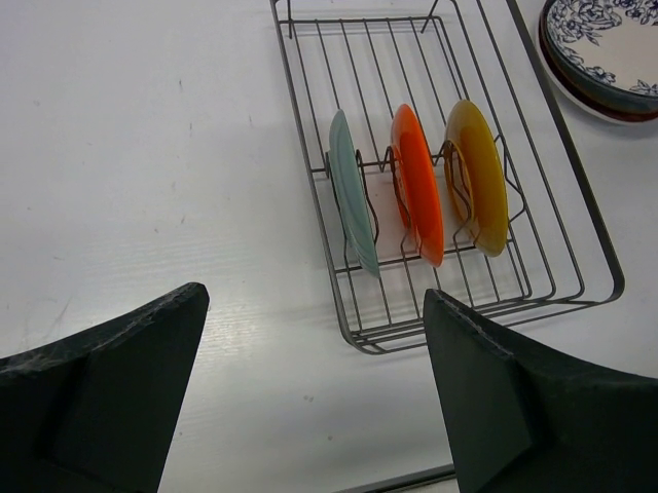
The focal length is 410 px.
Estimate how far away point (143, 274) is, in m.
0.380
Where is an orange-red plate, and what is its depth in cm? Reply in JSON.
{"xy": [418, 204], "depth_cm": 31.5}
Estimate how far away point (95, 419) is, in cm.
8.1
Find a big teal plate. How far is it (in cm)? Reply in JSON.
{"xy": [345, 175], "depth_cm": 29.9}
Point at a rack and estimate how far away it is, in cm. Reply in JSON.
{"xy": [351, 61], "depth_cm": 48.3}
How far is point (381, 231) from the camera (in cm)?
43.1
